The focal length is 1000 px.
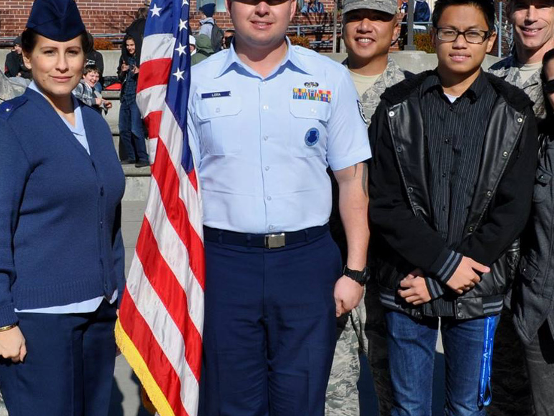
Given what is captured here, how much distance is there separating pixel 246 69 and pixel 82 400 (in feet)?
4.18

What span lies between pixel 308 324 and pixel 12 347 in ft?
3.27

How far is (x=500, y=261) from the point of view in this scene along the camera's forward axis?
351cm

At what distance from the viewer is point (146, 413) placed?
544 cm

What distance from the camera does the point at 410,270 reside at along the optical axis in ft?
11.5

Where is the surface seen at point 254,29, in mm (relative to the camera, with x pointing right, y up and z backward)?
(-77, 613, -3403)

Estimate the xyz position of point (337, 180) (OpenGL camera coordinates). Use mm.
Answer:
(220, 100, -3614)

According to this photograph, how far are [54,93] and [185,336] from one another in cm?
95

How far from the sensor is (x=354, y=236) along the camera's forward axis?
359 cm

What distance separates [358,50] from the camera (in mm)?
4324

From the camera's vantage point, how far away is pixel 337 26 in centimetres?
2698

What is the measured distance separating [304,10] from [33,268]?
25.0 m

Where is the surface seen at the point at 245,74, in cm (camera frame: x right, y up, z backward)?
(-11, 47, -348)

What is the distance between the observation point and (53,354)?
10.8 ft

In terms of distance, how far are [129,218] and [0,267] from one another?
863cm

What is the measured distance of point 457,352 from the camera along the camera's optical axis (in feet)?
11.6

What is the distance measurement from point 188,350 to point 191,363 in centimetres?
5

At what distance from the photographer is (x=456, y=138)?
11.5 feet
